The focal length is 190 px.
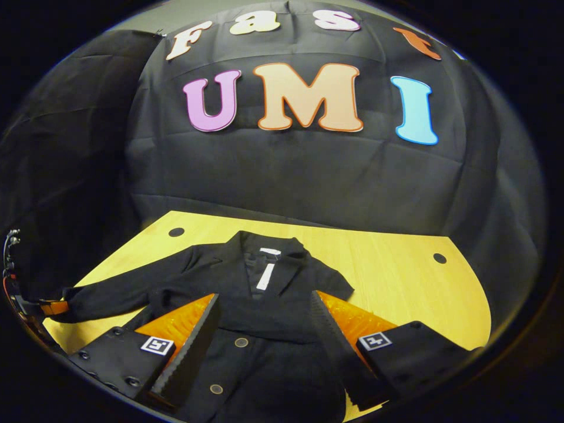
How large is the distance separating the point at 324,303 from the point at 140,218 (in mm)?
1222

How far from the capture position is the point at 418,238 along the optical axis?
0.530 meters

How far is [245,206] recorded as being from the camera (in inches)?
31.35

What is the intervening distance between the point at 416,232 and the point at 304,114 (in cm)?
62.7

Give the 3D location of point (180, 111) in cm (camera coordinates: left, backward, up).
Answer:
(42.6, -66.3, 52.1)

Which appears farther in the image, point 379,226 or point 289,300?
point 379,226

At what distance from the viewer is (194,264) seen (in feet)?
1.364

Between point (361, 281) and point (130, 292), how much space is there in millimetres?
511

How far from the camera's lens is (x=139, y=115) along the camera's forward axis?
0.691m

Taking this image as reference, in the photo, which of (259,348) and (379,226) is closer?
(259,348)

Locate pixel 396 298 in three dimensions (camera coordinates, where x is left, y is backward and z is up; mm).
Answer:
(-252, -318, -196)

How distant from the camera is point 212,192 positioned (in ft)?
2.646

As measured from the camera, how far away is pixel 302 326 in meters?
0.256

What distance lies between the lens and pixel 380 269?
0.413 metres

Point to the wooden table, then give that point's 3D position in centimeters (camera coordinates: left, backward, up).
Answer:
[394, 275], at (-27.6, -38.5, -16.4)

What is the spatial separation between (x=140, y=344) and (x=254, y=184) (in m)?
0.724

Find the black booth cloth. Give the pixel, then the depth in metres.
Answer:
(300,176), 0.684 metres

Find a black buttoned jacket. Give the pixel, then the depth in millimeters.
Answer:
(265,352), 212 millimeters

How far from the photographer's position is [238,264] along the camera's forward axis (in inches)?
16.65

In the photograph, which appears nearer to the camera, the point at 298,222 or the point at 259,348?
the point at 259,348
